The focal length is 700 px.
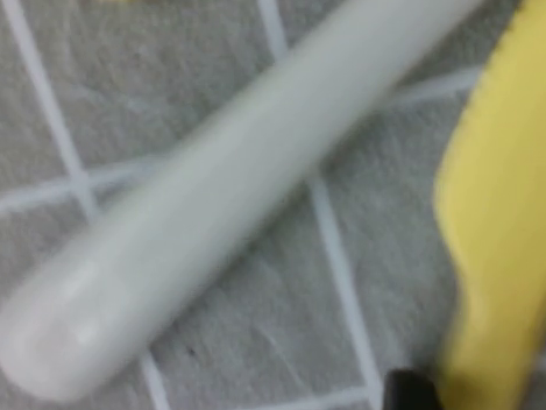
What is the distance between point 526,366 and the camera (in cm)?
11.9

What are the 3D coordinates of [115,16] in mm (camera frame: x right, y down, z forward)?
(-24, -29, 111)

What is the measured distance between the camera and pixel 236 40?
11.1cm

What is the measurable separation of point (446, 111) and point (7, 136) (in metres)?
0.071

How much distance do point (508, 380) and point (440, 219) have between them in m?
0.030

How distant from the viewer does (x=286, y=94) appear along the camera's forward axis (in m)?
0.108

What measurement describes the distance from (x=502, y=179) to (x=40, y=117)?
0.074 m

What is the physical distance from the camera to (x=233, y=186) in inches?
4.31

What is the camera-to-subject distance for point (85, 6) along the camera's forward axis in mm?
111

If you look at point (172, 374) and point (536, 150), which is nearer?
point (536, 150)

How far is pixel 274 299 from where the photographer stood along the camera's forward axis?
0.123m

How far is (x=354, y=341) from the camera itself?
0.124 m

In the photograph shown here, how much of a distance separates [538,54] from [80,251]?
77mm

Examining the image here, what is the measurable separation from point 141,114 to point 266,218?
1.03 inches

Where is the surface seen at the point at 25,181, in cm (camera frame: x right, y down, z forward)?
(-4.2, -0.4, 11.9)

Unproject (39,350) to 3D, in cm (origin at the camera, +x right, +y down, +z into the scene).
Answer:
(-4.0, 2.5, 12.1)

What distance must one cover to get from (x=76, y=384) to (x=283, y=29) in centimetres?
7.0

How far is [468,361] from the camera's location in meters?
0.117

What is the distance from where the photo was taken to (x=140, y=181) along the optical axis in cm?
11.8
